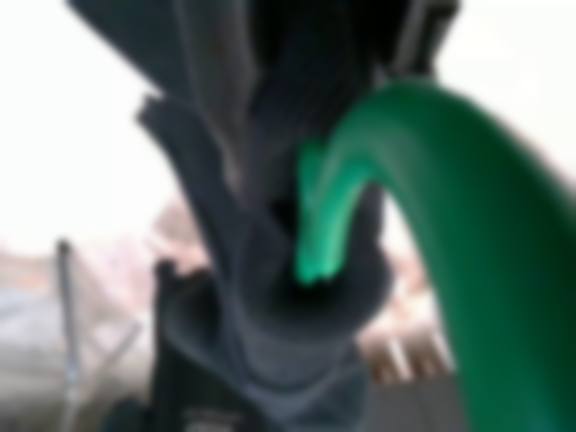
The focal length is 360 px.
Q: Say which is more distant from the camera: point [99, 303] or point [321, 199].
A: point [99, 303]
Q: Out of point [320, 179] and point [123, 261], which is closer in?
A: point [320, 179]
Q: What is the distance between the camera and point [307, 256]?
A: 8.0 centimeters
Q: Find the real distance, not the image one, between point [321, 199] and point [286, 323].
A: 3.3 centimeters
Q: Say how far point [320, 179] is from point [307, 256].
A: 1.9 centimeters
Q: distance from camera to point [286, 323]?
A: 8.5 centimeters
